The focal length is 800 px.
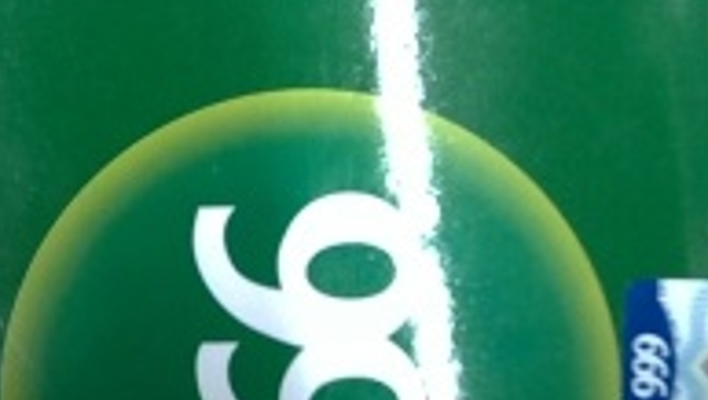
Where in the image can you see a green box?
[306,310]

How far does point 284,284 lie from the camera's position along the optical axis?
0.07 metres

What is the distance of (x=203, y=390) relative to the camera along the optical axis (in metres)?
0.06

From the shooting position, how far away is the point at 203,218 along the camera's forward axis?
0.211 ft

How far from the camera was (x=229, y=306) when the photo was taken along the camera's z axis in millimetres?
64

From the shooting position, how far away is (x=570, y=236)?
7.0 centimetres

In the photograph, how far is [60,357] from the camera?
0.06 m
